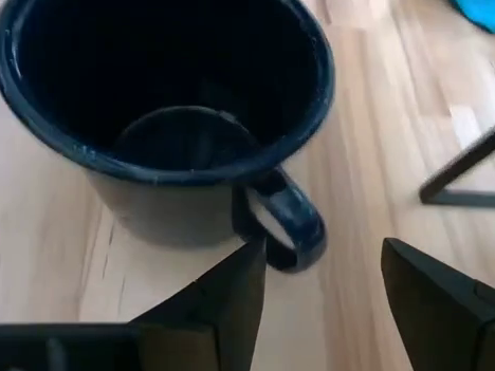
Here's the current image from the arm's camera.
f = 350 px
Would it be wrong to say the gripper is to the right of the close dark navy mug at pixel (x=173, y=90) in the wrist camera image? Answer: no
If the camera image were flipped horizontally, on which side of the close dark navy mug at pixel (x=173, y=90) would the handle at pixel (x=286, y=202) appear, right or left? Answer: left
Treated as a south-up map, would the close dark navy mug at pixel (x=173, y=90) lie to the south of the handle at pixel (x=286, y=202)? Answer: yes
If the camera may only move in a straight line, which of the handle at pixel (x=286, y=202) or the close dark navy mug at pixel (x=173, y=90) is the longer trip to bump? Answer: the close dark navy mug
